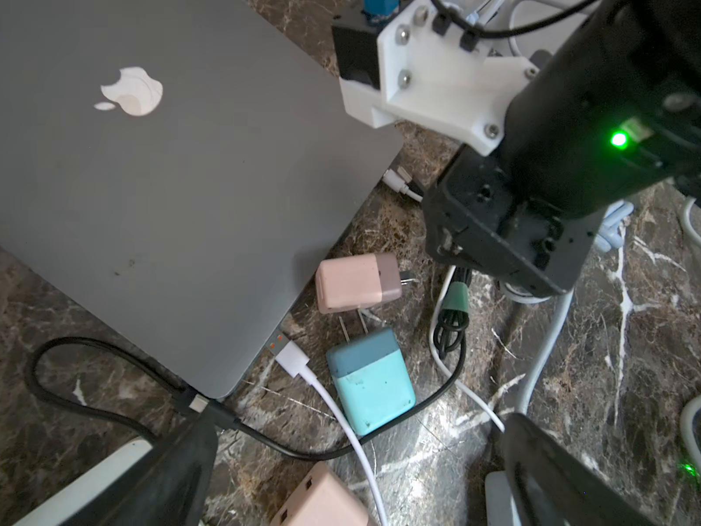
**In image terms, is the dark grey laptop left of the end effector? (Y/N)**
Y.

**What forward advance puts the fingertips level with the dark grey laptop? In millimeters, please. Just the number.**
106

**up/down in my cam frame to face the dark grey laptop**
up

